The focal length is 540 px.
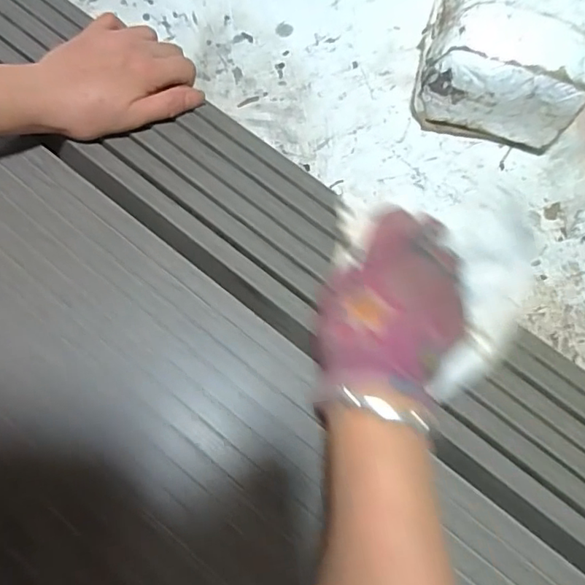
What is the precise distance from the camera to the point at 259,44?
1.659 ft

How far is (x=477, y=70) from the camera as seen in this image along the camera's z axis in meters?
0.413

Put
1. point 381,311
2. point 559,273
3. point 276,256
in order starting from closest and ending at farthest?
1. point 381,311
2. point 276,256
3. point 559,273

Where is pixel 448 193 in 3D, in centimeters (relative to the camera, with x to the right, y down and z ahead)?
(13.3, -8.7, 48.2)

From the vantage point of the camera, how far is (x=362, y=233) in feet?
1.168

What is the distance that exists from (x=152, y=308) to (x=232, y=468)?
116mm

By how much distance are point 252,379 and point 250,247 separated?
9.6 centimetres

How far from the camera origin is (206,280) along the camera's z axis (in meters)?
0.372

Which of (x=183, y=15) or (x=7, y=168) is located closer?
(x=7, y=168)

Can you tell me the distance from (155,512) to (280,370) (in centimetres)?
11.6

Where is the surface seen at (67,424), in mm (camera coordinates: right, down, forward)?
(-143, 83, 327)

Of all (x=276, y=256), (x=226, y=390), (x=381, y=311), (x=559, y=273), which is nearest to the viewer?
(x=381, y=311)

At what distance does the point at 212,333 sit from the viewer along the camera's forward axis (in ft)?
1.179

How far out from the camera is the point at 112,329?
1.139 ft

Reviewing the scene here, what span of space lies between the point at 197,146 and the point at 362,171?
154 millimetres

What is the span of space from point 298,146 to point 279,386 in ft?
0.765

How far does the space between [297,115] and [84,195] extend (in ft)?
0.695

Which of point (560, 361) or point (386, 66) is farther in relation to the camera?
point (386, 66)

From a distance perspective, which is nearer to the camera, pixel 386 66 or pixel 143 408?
pixel 143 408

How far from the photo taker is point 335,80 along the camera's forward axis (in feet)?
1.645

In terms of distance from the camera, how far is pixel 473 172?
19.31 inches

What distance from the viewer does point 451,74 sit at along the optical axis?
42.2 centimetres

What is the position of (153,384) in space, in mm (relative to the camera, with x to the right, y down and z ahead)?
(-91, 59, 340)
